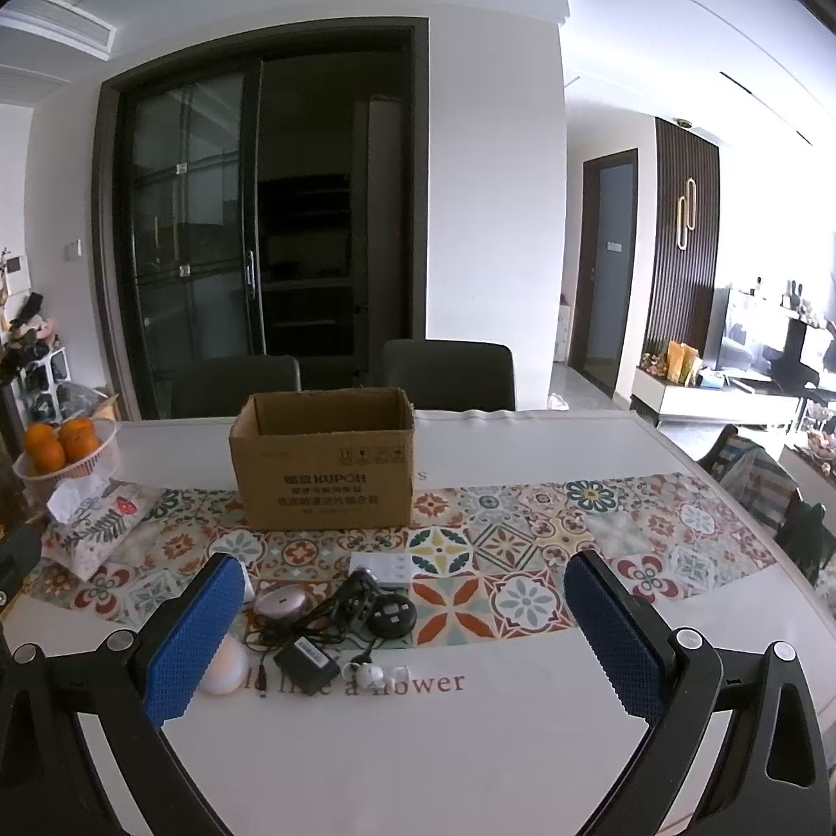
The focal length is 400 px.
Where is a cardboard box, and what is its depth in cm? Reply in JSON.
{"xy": [325, 457], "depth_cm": 47.9}
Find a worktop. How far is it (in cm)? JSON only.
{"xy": [397, 759], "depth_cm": 26.5}
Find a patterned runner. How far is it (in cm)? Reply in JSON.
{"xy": [532, 534], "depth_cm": 53.3}
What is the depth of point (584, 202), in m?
3.002
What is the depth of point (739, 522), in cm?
51.4
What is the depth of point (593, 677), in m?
0.326
